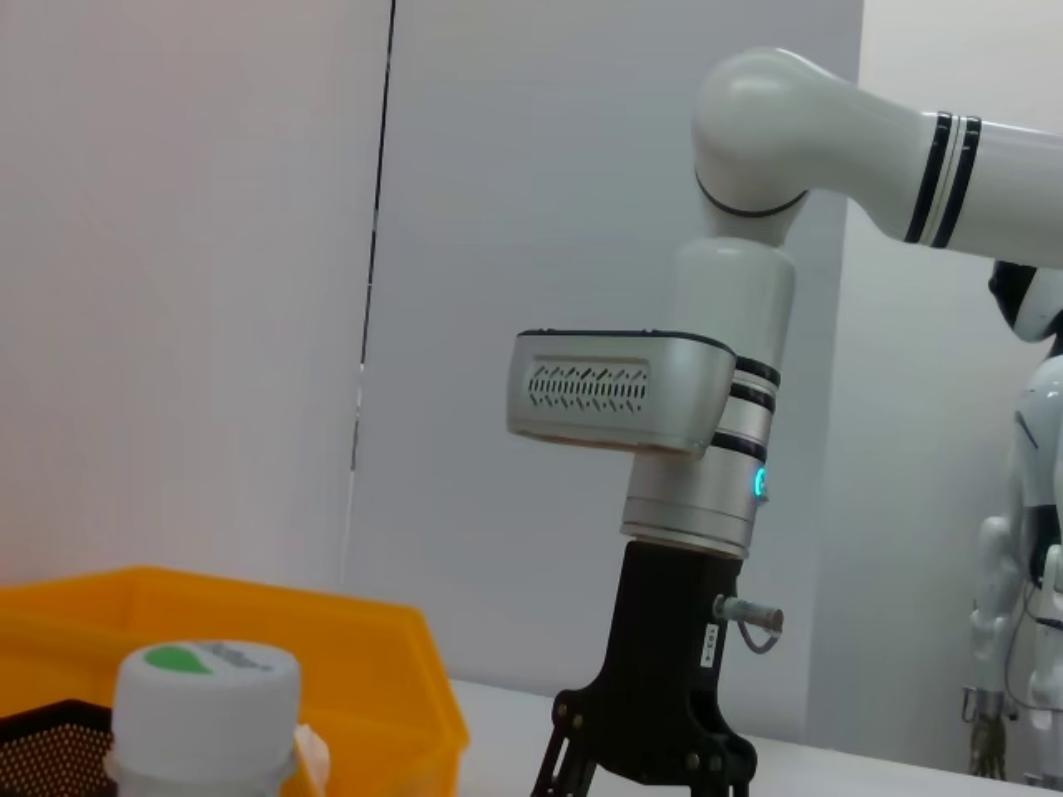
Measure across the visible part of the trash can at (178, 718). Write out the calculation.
True size ≈ 3.1 cm
Edges: (112, 718), (296, 718)
Size in the image = 296 - 112 = 184 px
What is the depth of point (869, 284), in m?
2.414
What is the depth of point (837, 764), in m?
0.711
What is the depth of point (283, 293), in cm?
77.2
